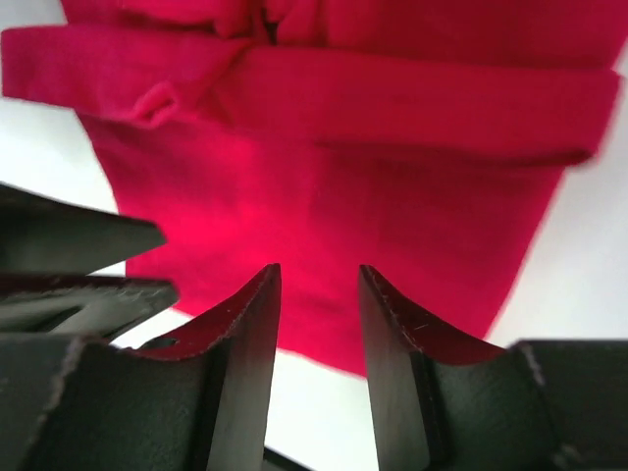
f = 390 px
Input: Say how far the spot at (126,56) is from the spot at (415,354). In centimeters, please. Format: JSON
Output: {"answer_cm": 16.5}
Input: The spot at (157,32) — depth in centimeters? Format: JSON
Output: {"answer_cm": 14.9}
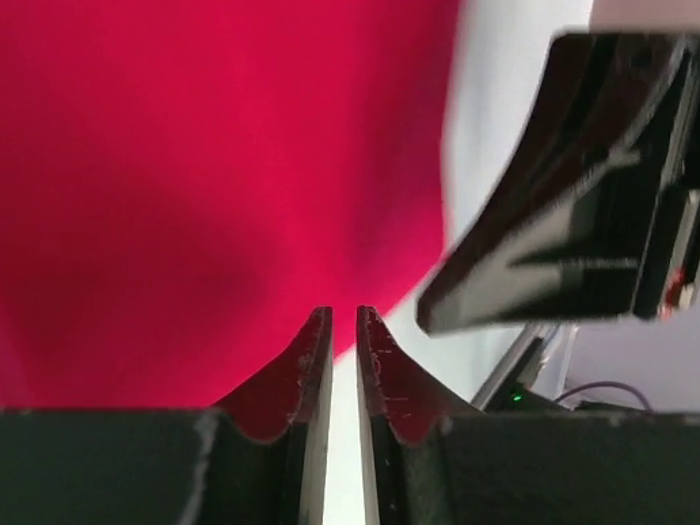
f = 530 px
Input: Say how far the spot at (276,225) is from the spot at (16,143). In centimeters, please. Format: JSON
Output: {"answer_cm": 9.1}
Input: The spot at (276,225) — depth in centimeters? Format: JSON
Output: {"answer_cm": 19.5}
